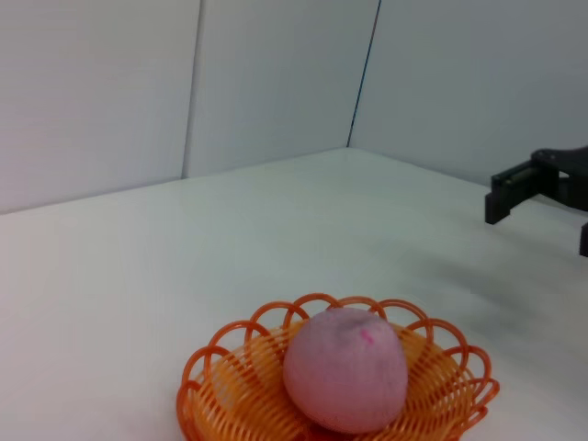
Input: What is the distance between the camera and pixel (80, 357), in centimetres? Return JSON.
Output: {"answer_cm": 30.4}
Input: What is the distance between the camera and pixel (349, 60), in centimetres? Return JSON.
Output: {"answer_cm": 79.1}
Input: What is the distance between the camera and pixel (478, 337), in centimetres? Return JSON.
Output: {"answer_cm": 39.2}
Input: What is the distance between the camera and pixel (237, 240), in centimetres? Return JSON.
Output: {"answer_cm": 48.1}
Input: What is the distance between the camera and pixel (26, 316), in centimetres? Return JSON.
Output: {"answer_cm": 33.2}
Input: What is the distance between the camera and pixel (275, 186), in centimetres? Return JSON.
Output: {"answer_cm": 63.9}
